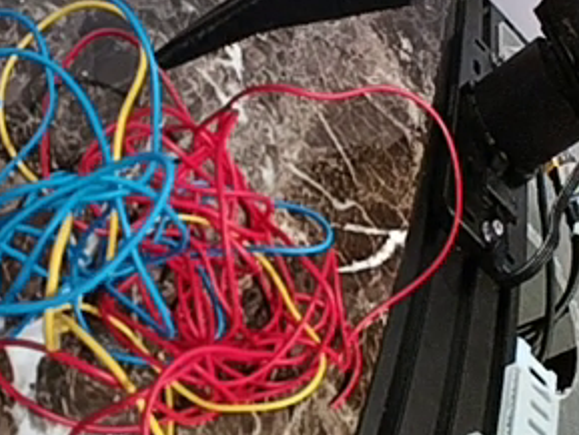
Input: So how far away from us is point (177, 5) in this picture?
(A) 19.7 in
(B) 64.1 in
(C) 10.9 in
(D) 35.6 in
Output: (C)
Input: Distance of point (505, 145) from the lens?
(A) 23.1 in
(B) 14.8 in
(C) 56.9 in
(D) 36.3 in
Output: (B)
Input: which of point (21, 291) and point (137, 131) does the camera see from farther away
(A) point (21, 291)
(B) point (137, 131)
Output: (B)
Input: Point (81, 427) — depth?
(A) 14.0 in
(B) 6.6 in
(C) 29.7 in
Output: (B)
Input: Say the depth of point (219, 381).
(A) 7.8 in
(B) 11.4 in
Output: (A)
Input: Length of the straight line joining point (21, 291) and point (505, 145)?
(A) 11.2 in
(B) 5.3 in
Output: (A)
Input: Quick one: depth of point (251, 415)?
(A) 8.3 in
(B) 16.9 in
(C) 34.5 in
Output: (A)
